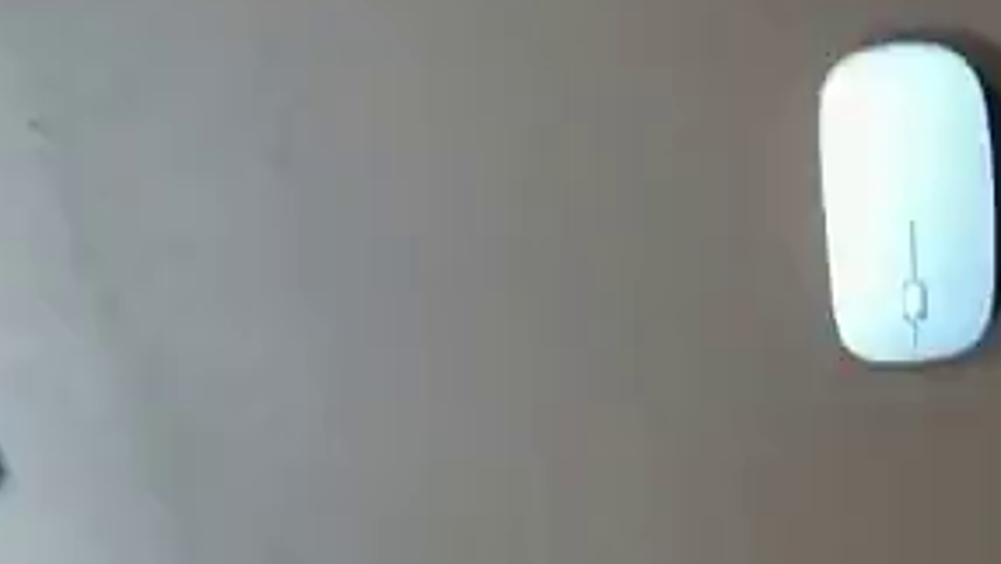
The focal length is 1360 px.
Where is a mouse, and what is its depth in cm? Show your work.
Location: (904, 141)
Endpoints: (901, 40), (920, 362)
Size in pixels = sqrt((920 - 901)**2 + (362 - 40)**2) = 323 px
Actual size ~ 11.3 cm
Distance = focal length * actual size / size in pixels = 1360 * 11.3 / 323 = 47.6 cm
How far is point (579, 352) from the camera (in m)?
0.51
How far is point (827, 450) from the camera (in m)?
0.51
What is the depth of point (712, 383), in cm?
50.8
